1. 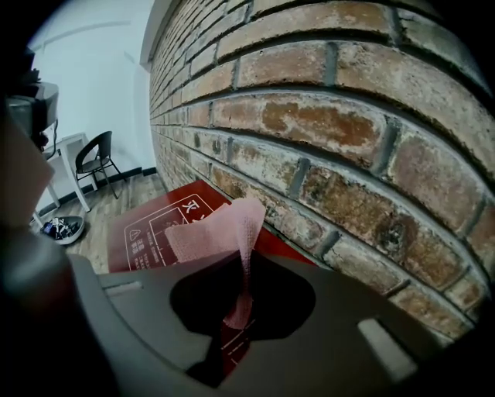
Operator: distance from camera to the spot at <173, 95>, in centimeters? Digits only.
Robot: 29.4
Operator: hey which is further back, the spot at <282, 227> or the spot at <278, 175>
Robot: spot at <282, 227>
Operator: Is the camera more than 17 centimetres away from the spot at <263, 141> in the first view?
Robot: no
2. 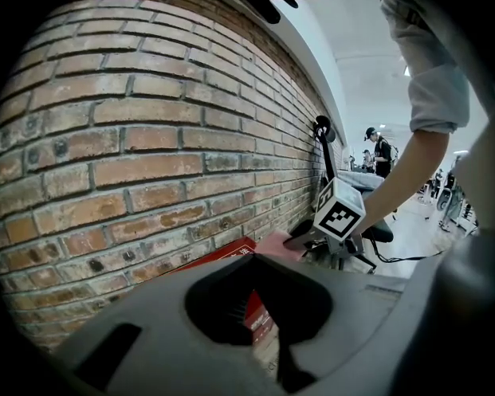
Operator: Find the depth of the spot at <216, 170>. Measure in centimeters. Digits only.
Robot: 31.5
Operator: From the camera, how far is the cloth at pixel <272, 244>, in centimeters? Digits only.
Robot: 29.9
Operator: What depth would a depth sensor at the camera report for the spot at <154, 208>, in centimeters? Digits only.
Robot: 22.2
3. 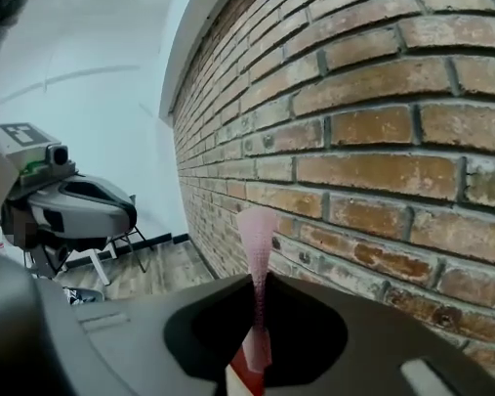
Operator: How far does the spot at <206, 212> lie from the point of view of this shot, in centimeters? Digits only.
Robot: 82.6
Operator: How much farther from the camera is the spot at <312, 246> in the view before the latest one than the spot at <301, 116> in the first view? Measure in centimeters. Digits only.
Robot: 13.9
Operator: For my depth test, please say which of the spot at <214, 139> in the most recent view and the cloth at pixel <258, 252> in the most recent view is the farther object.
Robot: spot at <214, 139> in the most recent view
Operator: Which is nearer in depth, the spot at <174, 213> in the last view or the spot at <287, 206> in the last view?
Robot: spot at <287, 206> in the last view
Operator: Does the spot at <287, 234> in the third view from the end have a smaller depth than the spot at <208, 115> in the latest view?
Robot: yes
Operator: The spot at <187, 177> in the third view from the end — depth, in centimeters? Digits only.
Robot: 38.7
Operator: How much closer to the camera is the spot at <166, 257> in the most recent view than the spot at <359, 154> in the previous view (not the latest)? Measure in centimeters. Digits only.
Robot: 114.4
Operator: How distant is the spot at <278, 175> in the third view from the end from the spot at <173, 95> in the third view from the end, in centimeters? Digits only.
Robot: 46.5
